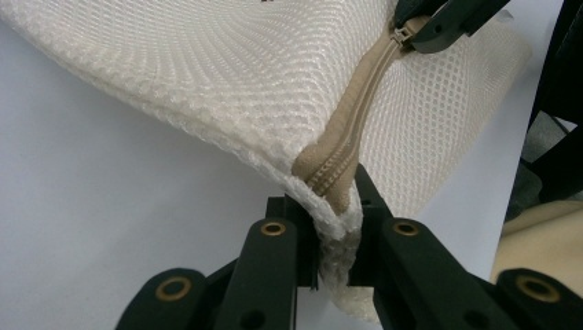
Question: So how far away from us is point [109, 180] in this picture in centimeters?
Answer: 12.0

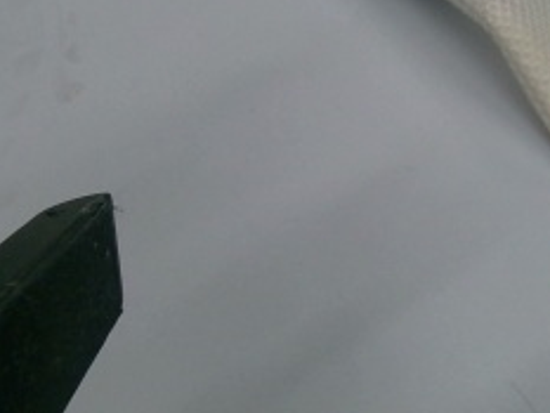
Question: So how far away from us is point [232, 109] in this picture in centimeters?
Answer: 21.4

